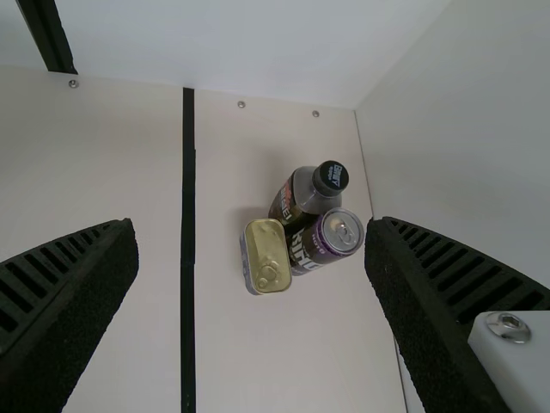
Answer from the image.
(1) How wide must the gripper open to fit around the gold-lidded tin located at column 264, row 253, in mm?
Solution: 61 millimetres
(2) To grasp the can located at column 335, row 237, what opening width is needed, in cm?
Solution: 5 centimetres
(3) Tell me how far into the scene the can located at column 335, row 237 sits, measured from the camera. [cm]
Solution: 38 centimetres
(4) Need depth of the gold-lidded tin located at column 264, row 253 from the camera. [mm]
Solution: 452 millimetres
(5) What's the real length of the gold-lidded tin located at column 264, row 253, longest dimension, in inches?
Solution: 4 inches
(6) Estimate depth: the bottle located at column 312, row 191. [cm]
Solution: 40 centimetres
